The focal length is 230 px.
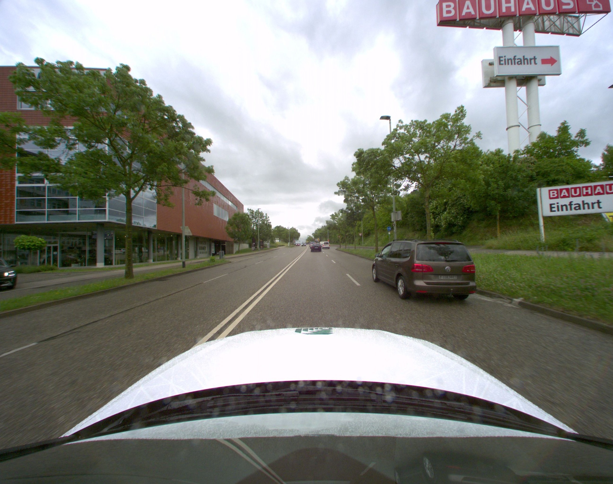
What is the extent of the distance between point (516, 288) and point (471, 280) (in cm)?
208

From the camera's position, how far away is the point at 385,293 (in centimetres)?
663

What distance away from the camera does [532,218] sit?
2011 centimetres

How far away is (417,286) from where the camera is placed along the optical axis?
17.1ft

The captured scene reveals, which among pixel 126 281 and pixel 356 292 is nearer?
pixel 356 292

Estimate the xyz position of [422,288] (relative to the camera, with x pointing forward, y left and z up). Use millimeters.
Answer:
(5100, -2476, -1046)

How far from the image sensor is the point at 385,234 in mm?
46888

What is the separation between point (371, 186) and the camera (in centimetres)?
1317

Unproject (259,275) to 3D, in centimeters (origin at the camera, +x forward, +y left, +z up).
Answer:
(1140, 257, -170)

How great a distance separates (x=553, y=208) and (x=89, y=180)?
21.5m

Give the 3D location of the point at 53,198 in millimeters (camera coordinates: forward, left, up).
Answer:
(19926, 22352, 3621)

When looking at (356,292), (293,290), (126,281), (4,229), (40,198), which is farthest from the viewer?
(4,229)

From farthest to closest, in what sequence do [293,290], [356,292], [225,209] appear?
1. [225,209]
2. [293,290]
3. [356,292]

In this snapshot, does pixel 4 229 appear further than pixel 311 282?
Yes

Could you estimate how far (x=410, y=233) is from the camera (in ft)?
120

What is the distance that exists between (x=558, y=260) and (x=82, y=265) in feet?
115

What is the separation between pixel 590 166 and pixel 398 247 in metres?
27.4

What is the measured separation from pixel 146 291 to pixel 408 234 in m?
35.8

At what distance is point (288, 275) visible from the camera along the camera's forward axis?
10.8m

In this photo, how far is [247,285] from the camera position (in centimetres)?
846

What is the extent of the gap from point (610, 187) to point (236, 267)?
21.0 metres

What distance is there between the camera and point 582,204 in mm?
11447

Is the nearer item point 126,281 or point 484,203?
point 126,281
